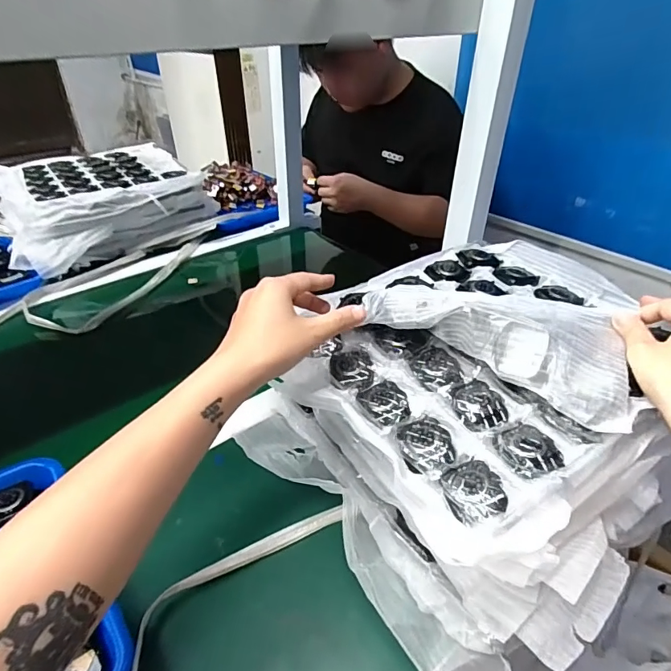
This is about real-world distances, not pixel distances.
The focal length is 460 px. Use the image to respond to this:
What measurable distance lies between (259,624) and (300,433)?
0.605 ft

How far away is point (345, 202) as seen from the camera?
1.078m

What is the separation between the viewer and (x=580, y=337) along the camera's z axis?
1.239 ft

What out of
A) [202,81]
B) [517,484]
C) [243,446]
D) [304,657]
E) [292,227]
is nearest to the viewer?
[517,484]

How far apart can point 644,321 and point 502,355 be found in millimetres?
127

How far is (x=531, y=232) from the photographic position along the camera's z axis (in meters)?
1.173

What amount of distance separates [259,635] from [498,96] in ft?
1.926

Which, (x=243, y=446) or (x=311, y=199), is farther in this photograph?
(x=311, y=199)

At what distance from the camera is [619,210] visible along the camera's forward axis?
1.046 m

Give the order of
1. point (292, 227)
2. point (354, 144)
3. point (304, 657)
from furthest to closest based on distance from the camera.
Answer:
point (354, 144) > point (292, 227) > point (304, 657)

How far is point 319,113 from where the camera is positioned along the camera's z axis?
1261 mm

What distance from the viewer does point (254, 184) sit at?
43.90 inches

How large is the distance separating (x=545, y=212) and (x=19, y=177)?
3.859ft

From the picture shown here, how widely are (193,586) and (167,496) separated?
0.503ft

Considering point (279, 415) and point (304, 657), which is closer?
point (304, 657)

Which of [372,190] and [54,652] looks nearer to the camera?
[54,652]

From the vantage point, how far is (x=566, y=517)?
29.2 centimetres

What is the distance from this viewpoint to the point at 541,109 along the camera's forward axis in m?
1.082

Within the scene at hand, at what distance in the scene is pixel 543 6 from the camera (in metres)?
0.973

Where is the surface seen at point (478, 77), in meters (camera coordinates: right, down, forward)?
(0.163, -0.294, 0.536)

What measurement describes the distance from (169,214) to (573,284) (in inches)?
27.77

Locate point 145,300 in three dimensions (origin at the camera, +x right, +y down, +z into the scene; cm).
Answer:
(-33.1, -5.9, 80.9)

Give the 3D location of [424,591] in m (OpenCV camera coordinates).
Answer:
(0.068, 0.196, 0.349)
